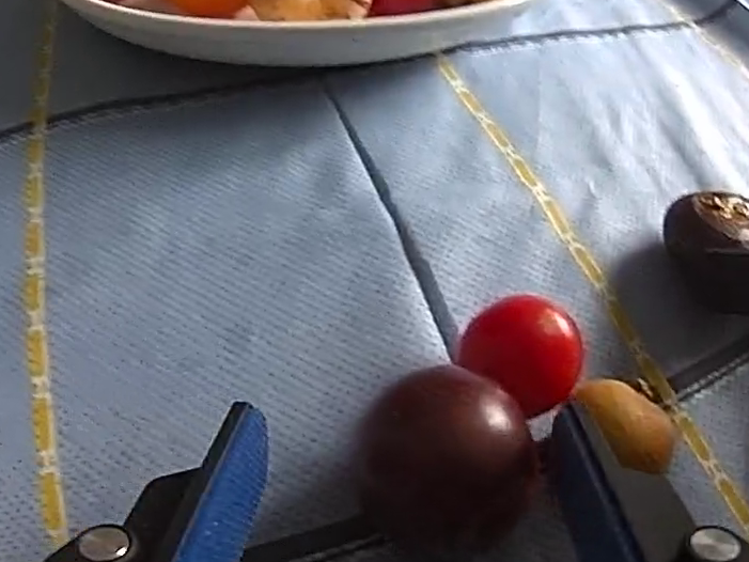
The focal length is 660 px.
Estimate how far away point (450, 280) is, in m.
0.183
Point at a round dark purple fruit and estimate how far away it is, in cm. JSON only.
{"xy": [443, 461], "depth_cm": 11.4}
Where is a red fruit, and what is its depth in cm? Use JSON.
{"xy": [520, 341], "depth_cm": 14.3}
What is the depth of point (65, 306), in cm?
16.3
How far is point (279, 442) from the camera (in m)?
0.148
